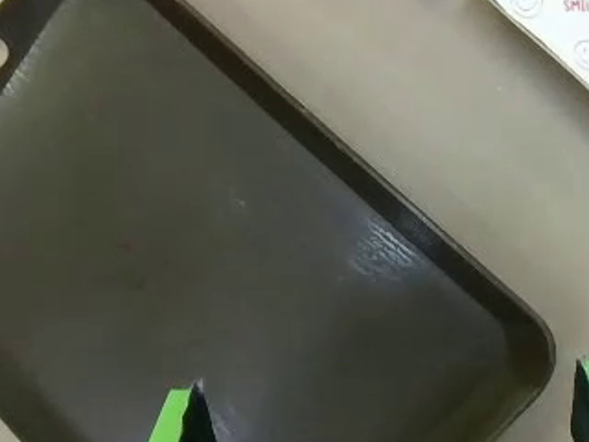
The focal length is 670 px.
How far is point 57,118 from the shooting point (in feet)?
1.328

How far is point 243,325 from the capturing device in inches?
15.01

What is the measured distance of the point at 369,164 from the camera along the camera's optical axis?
34.5 cm

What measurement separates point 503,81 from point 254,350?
0.675 feet

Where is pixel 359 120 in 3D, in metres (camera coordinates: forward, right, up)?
(0.361, 0.035, 0.055)

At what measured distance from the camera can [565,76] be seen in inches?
13.05

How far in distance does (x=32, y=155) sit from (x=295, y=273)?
190 millimetres

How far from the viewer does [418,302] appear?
0.356 m

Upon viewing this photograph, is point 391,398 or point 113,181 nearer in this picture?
point 391,398

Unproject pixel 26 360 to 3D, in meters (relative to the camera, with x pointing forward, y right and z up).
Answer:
(0.425, -0.184, -0.095)

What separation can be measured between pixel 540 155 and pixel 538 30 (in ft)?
0.221

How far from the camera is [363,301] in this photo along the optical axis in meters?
0.363

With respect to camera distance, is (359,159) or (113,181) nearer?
(359,159)

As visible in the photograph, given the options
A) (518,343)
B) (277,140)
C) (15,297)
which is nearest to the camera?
(518,343)

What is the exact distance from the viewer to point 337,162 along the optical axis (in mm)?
357

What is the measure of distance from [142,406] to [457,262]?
21.3cm

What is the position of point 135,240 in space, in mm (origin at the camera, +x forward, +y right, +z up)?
(395, -96, -12)

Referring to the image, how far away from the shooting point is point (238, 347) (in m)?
0.383

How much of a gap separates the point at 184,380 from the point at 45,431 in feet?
0.382

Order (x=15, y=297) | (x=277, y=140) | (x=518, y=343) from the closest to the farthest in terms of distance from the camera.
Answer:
(x=518, y=343) < (x=277, y=140) < (x=15, y=297)

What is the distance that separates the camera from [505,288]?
1.072ft

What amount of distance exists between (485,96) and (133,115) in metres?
0.205
